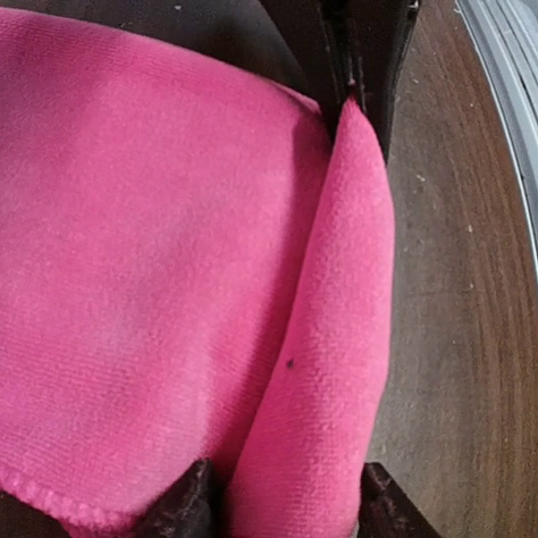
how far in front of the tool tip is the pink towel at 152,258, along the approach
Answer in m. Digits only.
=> 0.024
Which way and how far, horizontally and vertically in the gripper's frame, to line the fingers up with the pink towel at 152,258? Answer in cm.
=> left 3.4 and up 5.4
